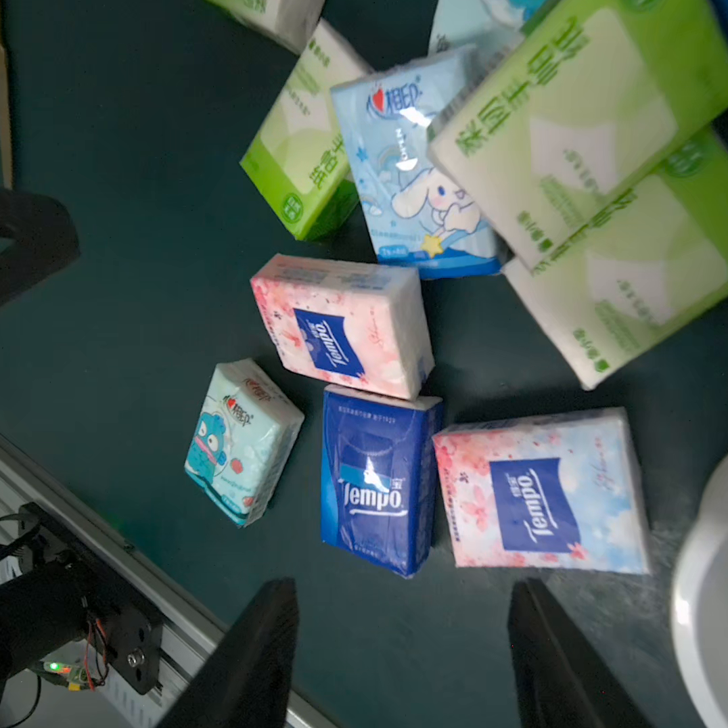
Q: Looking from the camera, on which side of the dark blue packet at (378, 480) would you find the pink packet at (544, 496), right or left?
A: right
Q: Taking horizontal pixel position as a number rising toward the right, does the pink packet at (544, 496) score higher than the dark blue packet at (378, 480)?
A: yes
